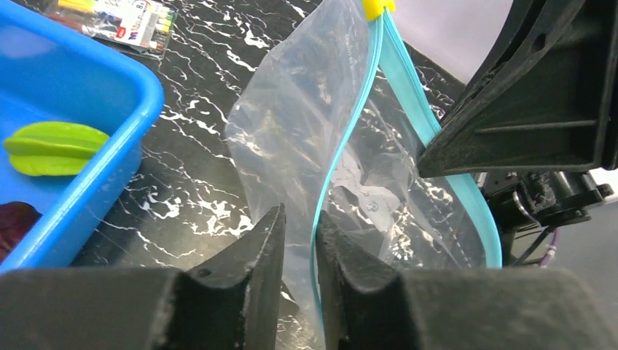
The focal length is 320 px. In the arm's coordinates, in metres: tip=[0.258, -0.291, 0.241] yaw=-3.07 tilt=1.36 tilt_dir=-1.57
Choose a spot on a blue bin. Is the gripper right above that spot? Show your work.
Blue bin: pixel (69, 82)
Where the gripper would land: (234, 285)
Error right in the image ≈ -0.189 m
Error up in the image ≈ 0.170 m
Image right, in the arm's axes = (cos(yaw), sin(yaw)) = (cos(-3.07), sin(-3.07)) = (-0.997, -0.072)
Image up, in the arm's axes = (-sin(yaw), cos(yaw)) = (0.072, -0.997)
Move = error right × image right + error up × image up = -0.189 × (-0.997, -0.072) + 0.170 × (0.072, -0.997) = (0.201, -0.156) m
Target = tip + move = (0.258, -0.291) + (0.201, -0.156) = (0.459, -0.447) m
Length of the move = √(0.201² + (-0.156)²) = 0.254 m
Lined up (within 0.02 m)? 0.254 ≥ 0.02, so no
